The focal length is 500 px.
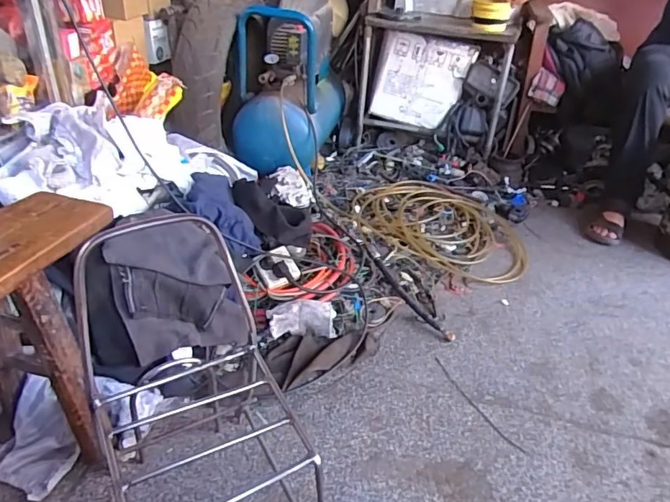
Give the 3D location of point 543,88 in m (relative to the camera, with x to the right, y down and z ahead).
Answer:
(0.696, -0.543, 1.676)

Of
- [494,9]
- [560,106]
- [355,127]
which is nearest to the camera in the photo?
[494,9]

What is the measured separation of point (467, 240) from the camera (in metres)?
1.462

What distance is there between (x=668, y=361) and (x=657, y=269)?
392 millimetres

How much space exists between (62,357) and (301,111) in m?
1.020

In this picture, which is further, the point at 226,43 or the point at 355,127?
the point at 355,127

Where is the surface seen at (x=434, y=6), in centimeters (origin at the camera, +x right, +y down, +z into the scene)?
(34.2, -84.0, 172.5)

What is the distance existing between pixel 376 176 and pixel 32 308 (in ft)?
3.935

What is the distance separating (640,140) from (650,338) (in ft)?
2.292

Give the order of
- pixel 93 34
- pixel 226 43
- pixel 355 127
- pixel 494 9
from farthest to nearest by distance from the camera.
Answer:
pixel 355 127
pixel 494 9
pixel 226 43
pixel 93 34

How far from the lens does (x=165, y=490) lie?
811 millimetres

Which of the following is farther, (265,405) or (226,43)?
(226,43)

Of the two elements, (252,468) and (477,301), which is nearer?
(252,468)

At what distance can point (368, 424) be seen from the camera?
943 mm

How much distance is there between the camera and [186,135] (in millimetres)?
1431

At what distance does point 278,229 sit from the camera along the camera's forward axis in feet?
3.989

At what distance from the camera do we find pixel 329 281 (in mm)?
1163

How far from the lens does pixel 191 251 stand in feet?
3.231

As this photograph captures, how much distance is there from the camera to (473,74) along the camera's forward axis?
66.77 inches

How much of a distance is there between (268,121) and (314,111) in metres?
0.142

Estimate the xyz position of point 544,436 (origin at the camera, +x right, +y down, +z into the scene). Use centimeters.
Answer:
(39.1, 34.7, 94.2)

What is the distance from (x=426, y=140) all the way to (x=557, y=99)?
0.451 metres

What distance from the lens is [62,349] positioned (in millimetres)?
718
